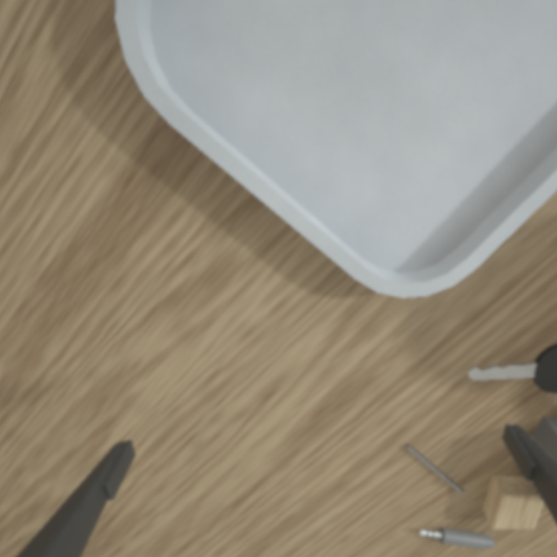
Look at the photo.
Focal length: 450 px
How far off is the plug at (461, 537) from whoever took this picture?
A. 23.2 centimetres B. 10.6 centimetres

A.

What is the true 3D distance from the spot at pixel (51, 129) to the tray at (419, 39)?
A. 8.9 centimetres B. 5.9 centimetres C. 20.2 centimetres D. 13.4 centimetres

D.

Measure the spot at pixel (508, 388) to the plug at (461, 537), straight line.
A. 3.8 centimetres B. 6.2 centimetres C. 10.0 centimetres D. 16.1 centimetres

C.

does the tray at (419, 39) sit further than 8.9 centimetres away from the lens
A. No B. Yes

B.

Which one is deeper in the image, the spot at pixel (51, 129) or the spot at pixel (354, 391)?
A. the spot at pixel (354, 391) B. the spot at pixel (51, 129)

A.

Please identify which of the spot at pixel (342, 488) and the spot at pixel (476, 144) is nearest the camera.
A. the spot at pixel (476, 144) B. the spot at pixel (342, 488)

A.

Need depth of the spot at pixel (195, 349) from the camera.
A. 21.0 centimetres B. 5.3 centimetres C. 10.6 centimetres

A.

Find the depth of the spot at pixel (17, 183).
A. 12.0 centimetres B. 19.1 centimetres C. 7.6 centimetres

B.

